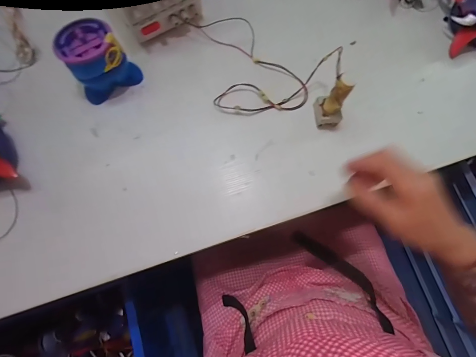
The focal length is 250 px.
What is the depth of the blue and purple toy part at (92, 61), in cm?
38.5
